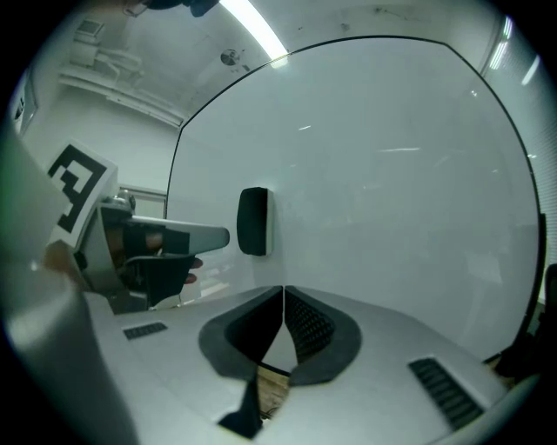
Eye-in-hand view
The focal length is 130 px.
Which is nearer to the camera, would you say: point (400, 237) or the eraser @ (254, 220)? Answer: Going with point (400, 237).
